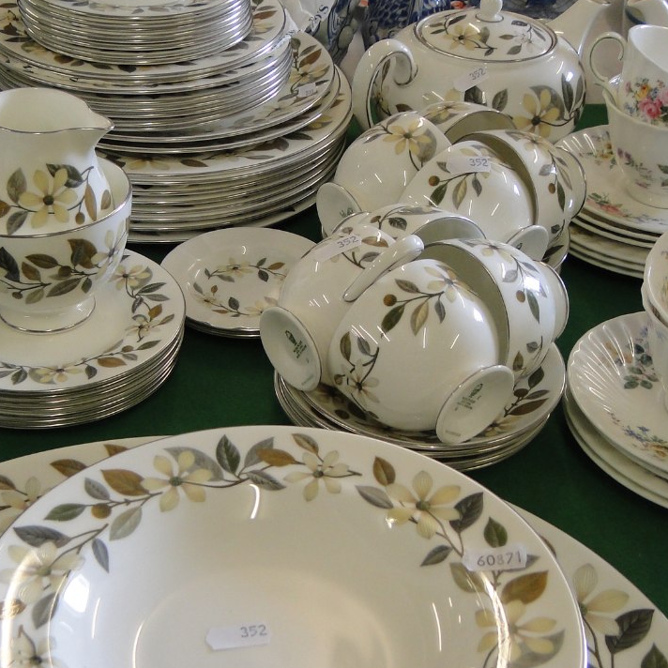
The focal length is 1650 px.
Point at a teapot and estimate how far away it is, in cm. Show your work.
Location: (480, 66)
Endpoints: (356, 73), (581, 60)
Span in pixels = sqrt((581 - 356)^2 + (73 - 60)^2) = 225 px
Real span ≈ 18.8 cm
Distance = focal length * real span / span in pixels = 1650 * 18.8 / 225 = 137.9 cm
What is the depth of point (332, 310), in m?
1.129
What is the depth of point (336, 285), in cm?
113.0
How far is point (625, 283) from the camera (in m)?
1.373
